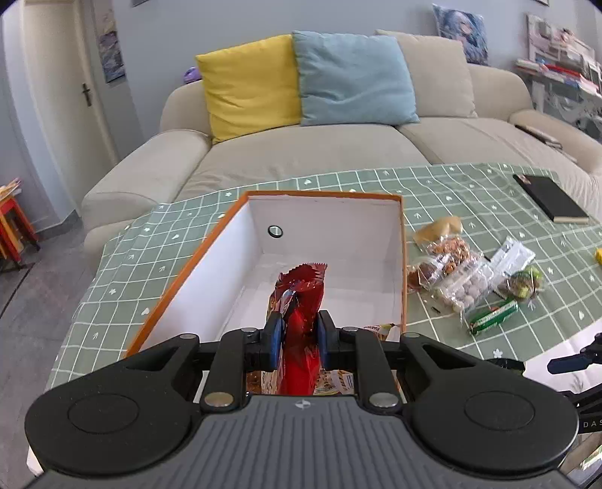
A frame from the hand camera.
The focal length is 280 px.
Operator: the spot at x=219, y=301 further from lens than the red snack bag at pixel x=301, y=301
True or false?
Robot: True.
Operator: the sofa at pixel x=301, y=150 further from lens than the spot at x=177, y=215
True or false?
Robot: True.
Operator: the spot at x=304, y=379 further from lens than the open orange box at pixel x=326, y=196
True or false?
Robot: False.
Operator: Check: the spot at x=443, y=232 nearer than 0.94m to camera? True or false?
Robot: True.
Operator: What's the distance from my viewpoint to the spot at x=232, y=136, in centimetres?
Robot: Close to 101.7cm.
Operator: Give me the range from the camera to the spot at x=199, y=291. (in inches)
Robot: 11.6in from the camera.
